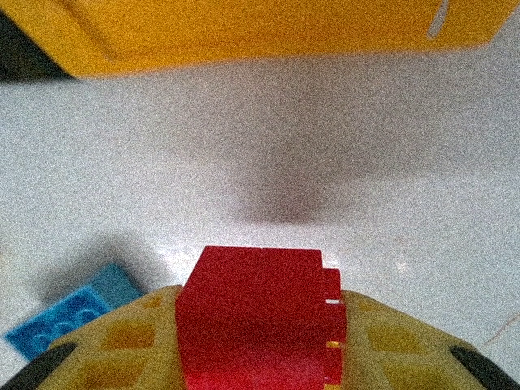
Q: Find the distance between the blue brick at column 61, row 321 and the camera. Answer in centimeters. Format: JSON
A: {"value_cm": 15.0}
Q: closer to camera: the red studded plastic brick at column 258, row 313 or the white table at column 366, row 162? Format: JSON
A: {"value": "red studded plastic brick"}
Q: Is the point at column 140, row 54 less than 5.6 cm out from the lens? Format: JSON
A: {"value": false}
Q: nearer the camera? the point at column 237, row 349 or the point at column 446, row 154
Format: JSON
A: {"value": "point at column 237, row 349"}
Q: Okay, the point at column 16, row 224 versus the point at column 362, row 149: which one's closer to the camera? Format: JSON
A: {"value": "point at column 362, row 149"}
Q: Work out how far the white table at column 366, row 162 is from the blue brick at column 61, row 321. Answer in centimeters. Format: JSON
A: {"value_cm": 15.6}
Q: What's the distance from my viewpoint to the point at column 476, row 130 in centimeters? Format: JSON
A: {"value_cm": 11.8}
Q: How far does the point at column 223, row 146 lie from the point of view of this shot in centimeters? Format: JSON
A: {"value_cm": 13.3}
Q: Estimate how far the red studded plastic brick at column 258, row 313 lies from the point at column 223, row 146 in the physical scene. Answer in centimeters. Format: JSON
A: {"value_cm": 7.8}
